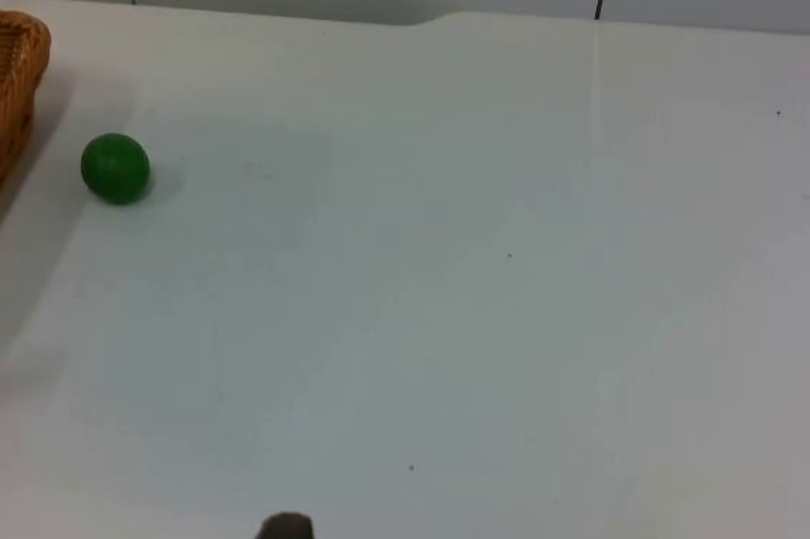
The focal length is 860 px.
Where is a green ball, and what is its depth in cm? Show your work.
Pixel: (116, 159)
Edge pixels: (115, 134), (115, 204)
Size in pixels = 204 - 134 = 70 px
True size ≈ 4.4 cm
Distance = focal length · true size / size in pixels = 860 · 4.4 / 70 = 54.1 cm
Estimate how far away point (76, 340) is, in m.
0.504
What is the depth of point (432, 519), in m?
0.429
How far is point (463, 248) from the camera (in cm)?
55.2
